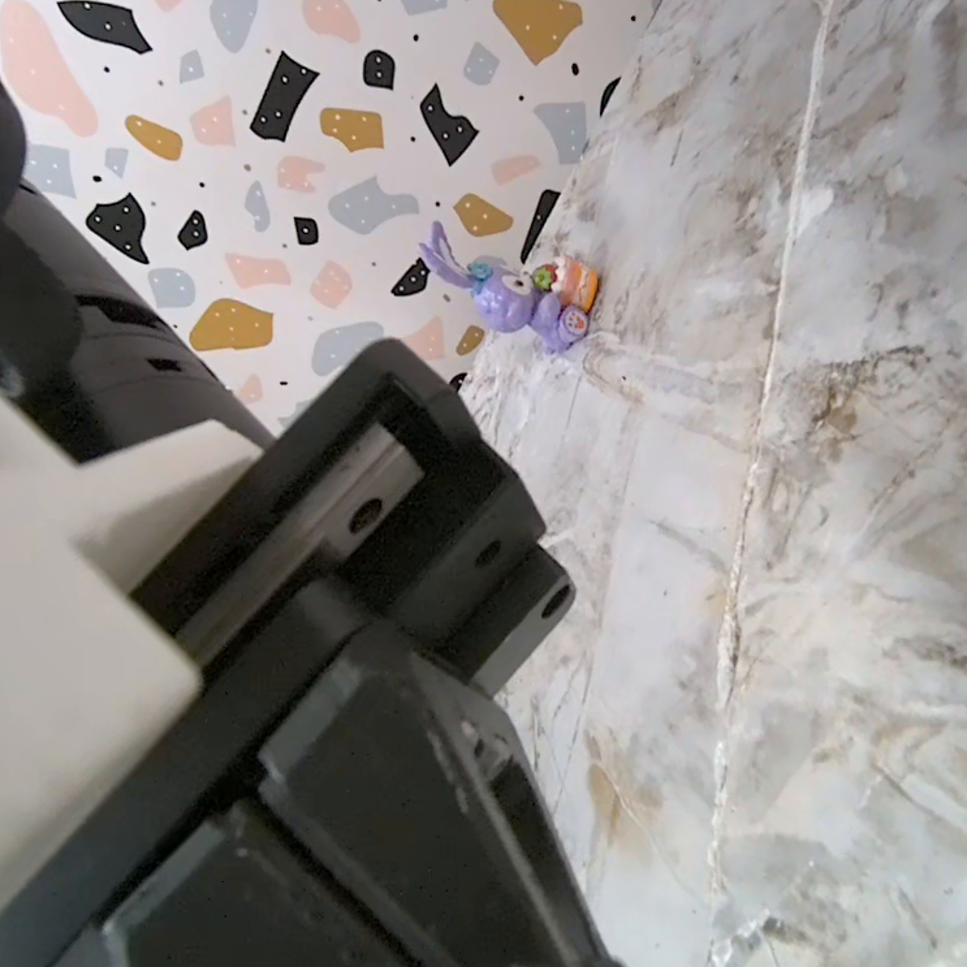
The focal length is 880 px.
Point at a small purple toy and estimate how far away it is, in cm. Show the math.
Location: (544, 297)
Edges: (431, 270), (590, 314)
Apparent span = √((590 - 431)² + (314 - 270)²) = 165 px
Physical span ≈ 8.2 cm
Depth = focal length × physical span / apparent span = 880 × 8.2 / 165 = 43.7 cm
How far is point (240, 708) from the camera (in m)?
0.102
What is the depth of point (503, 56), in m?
0.562
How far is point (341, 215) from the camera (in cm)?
60.8
